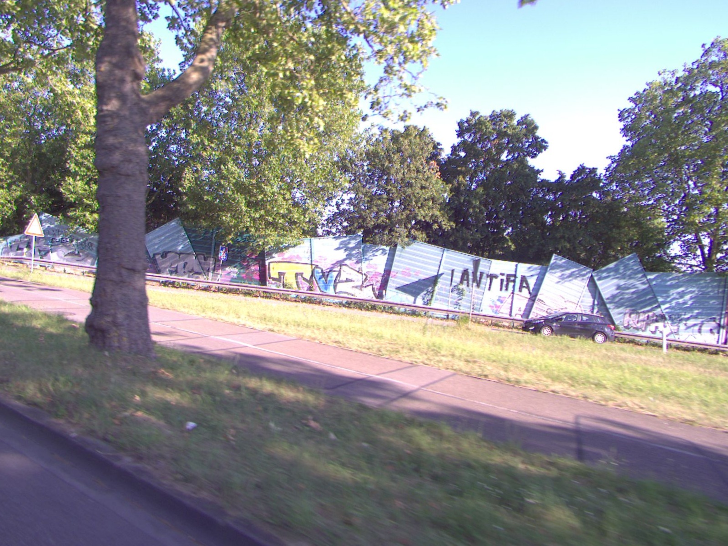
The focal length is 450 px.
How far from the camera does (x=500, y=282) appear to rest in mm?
29194

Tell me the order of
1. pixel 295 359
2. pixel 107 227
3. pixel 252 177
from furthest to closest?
pixel 252 177
pixel 295 359
pixel 107 227

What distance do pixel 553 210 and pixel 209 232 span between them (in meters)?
24.6

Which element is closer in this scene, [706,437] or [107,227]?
[107,227]

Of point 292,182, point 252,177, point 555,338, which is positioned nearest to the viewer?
point 555,338

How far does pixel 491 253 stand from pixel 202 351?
118ft

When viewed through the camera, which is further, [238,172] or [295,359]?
[238,172]

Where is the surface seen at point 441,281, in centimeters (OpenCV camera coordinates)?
(493, 57, 2907)

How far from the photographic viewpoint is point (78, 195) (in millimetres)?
28332

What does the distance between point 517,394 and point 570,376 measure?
10.4ft

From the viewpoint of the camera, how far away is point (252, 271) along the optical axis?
2973cm

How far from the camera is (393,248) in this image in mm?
29375

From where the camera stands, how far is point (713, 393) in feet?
34.2

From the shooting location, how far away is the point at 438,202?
3104 centimetres

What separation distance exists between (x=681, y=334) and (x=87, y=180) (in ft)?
130

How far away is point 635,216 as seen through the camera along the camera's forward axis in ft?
92.2

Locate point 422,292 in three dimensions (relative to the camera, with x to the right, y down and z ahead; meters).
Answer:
(3.73, 1.24, 29.11)

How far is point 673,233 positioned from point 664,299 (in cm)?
429

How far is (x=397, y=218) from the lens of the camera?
29410 mm

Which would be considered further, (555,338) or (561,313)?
(561,313)

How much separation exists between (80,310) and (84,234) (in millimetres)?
22771

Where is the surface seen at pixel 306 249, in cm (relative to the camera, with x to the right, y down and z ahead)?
(-376, -147, 2945)

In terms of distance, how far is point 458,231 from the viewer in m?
32.1
